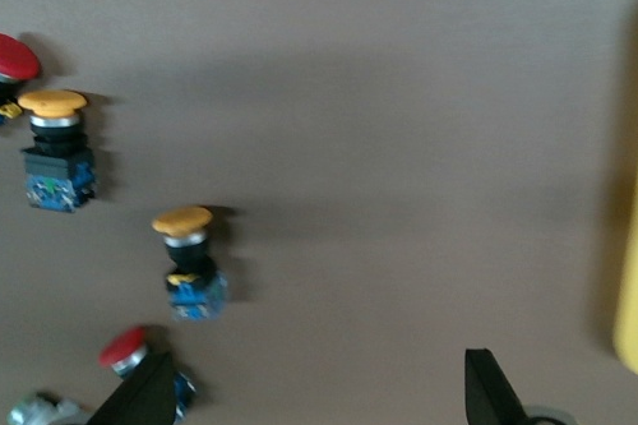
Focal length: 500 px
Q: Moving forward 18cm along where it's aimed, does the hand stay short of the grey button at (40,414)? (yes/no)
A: yes
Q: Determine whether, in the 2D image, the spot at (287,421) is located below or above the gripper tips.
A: below
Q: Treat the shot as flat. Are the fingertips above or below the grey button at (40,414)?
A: above
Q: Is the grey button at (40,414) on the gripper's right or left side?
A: left
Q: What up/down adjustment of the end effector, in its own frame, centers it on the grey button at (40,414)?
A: 17.5cm down
